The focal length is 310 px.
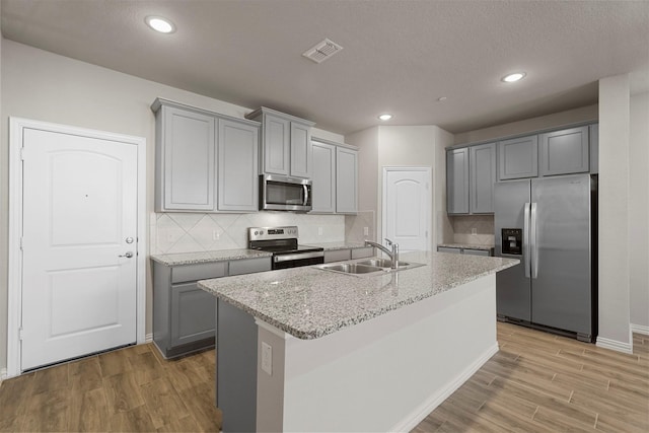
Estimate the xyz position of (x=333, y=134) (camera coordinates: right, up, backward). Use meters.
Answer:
(0.14, 1.33, -4.95)

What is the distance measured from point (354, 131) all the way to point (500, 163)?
214 centimetres

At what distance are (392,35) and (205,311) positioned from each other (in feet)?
9.23

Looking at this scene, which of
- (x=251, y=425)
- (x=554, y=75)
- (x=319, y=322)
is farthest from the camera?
(x=554, y=75)

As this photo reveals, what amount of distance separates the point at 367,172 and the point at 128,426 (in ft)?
13.0

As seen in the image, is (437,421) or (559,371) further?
(559,371)

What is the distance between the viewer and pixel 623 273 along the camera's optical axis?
9.59ft

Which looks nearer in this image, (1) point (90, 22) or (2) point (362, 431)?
(2) point (362, 431)

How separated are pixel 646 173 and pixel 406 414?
3.83 m

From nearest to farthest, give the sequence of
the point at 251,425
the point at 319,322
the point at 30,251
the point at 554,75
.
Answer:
1. the point at 319,322
2. the point at 251,425
3. the point at 30,251
4. the point at 554,75

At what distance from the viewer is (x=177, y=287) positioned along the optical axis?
2660 mm

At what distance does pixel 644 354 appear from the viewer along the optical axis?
286cm

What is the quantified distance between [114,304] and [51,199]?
3.46 feet

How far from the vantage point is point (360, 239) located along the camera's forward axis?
4.84 meters

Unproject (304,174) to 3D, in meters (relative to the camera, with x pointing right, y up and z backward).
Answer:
(-0.26, 0.54, -3.98)

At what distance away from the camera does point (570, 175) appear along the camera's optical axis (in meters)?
3.35

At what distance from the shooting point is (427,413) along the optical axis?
1944 millimetres

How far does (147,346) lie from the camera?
2.96m

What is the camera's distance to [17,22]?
2182 mm

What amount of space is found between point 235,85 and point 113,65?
1.07 m

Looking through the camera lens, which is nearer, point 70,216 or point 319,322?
point 319,322

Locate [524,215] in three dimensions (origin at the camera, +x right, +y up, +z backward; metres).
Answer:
(2.32, 0.01, -3.54)

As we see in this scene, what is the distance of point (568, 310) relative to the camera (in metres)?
3.26
